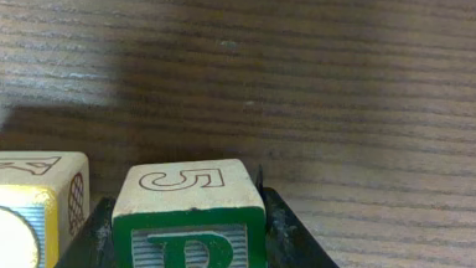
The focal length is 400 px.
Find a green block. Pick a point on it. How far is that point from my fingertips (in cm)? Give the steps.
Where the fingertips would meet: pixel (178, 232), depth ≈ 9.5 cm
Green block: pixel (190, 215), depth ≈ 7.4 cm
Forward = object depth - fingertip depth = 7.4 - 9.5 = -2.1 cm
Right of the fingertips ≈ 0.2 cm
Down from the fingertips ≈ -1.1 cm
Total distance = √(forward² + right² + down²) = √((-2.1)² + 0.2² + (-1.1)²) = 2.4 cm
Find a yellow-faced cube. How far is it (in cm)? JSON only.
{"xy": [5, 209], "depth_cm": 8.3}
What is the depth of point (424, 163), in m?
0.113
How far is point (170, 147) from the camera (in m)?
0.112
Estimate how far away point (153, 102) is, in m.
0.111
